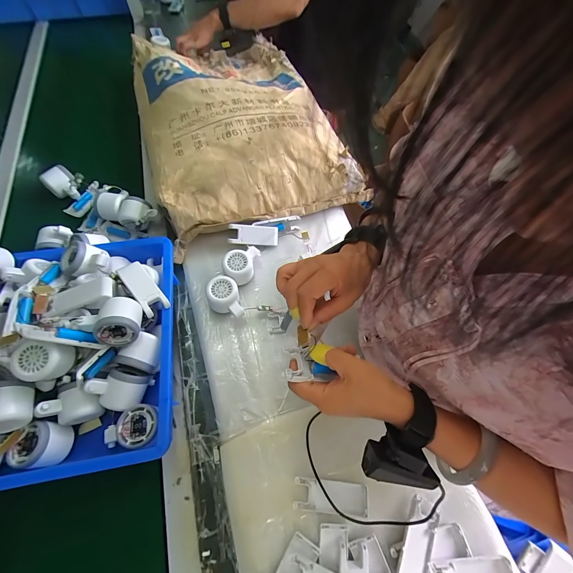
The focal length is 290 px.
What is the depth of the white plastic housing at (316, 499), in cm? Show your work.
Edge pixels: (293, 502), (368, 511)
True size ≈ 10.7 cm
Size in pixels = √((368 - 293)² + (511 - 502)²) = 76 px
Depth = focal length · true size / size in pixels = 290 · 10.7 / 76 = 40.8 cm
